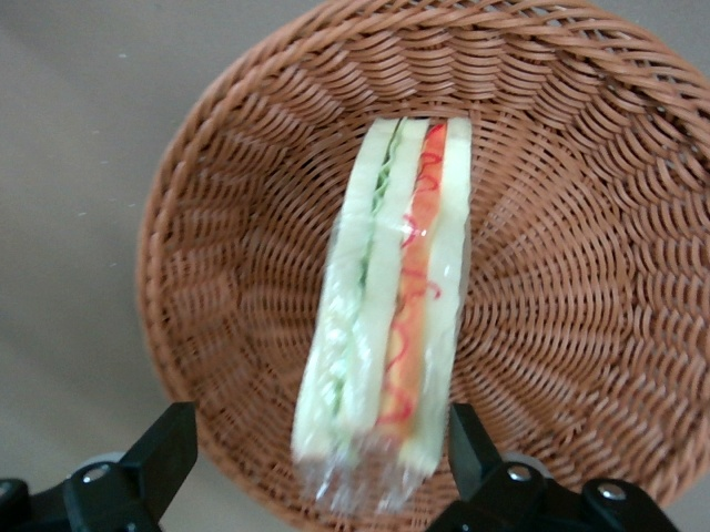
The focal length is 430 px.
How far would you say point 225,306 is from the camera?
10.09 inches

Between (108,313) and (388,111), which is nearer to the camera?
(388,111)

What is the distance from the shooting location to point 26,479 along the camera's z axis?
1.141 feet

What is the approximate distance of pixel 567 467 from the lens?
0.241 meters

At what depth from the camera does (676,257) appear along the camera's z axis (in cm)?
20.3

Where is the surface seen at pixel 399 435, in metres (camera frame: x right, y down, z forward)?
(0.014, 0.054, 0.142)

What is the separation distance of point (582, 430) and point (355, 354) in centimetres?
17.3

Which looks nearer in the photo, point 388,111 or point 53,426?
point 388,111

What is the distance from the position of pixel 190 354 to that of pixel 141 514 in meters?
0.164

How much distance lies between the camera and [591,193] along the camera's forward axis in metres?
0.218

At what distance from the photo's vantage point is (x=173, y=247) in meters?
0.219

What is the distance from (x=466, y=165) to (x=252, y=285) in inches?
5.71

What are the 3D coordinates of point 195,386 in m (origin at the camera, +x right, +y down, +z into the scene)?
(-0.092, 0.065, 0.243)

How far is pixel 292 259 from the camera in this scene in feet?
0.814

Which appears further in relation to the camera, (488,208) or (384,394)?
(488,208)

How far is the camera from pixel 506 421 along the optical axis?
10.26 inches

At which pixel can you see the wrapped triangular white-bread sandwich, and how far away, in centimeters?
(387,309), 15.0 centimeters

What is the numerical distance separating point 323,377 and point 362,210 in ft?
0.207
